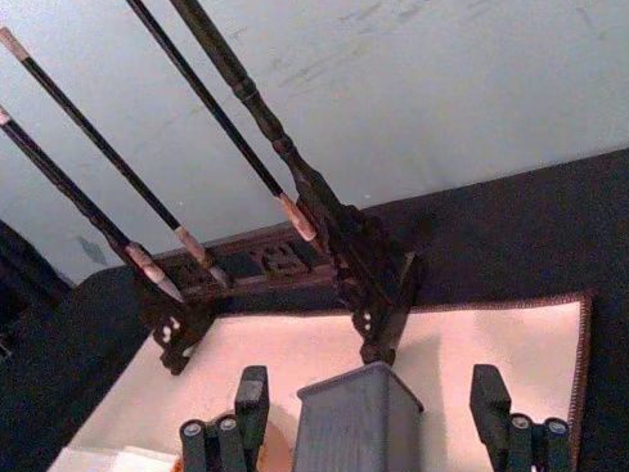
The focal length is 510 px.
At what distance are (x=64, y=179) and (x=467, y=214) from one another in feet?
1.129

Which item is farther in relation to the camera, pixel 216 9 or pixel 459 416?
pixel 216 9

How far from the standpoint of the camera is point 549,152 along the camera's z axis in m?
0.410

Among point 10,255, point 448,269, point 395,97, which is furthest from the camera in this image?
point 10,255

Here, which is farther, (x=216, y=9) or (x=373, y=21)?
(x=216, y=9)

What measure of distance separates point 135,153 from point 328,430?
508 mm

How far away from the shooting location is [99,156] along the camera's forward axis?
2.347ft

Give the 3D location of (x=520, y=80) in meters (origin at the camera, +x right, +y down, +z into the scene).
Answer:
(0.160, -0.121, 0.379)

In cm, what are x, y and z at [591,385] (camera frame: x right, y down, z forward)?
(14.5, 7.9, 25.8)

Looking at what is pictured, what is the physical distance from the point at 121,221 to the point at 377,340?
604 millimetres

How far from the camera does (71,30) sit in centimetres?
55.9

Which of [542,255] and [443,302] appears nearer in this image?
[542,255]

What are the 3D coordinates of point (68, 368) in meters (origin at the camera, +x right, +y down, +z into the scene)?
(-0.325, 0.176, 0.695)

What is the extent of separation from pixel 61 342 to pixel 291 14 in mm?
629

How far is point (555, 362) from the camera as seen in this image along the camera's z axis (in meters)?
0.275

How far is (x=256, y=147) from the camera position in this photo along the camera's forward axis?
563mm

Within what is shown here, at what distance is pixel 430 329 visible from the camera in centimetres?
35.3

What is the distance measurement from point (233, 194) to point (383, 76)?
0.906 feet

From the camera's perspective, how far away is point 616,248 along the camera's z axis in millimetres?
309

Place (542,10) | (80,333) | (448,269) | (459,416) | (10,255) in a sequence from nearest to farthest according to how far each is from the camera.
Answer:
1. (459,416)
2. (542,10)
3. (448,269)
4. (80,333)
5. (10,255)

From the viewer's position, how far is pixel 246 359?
465 millimetres

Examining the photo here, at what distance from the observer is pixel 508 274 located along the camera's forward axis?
350 millimetres

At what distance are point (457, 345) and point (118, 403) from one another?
0.383 m
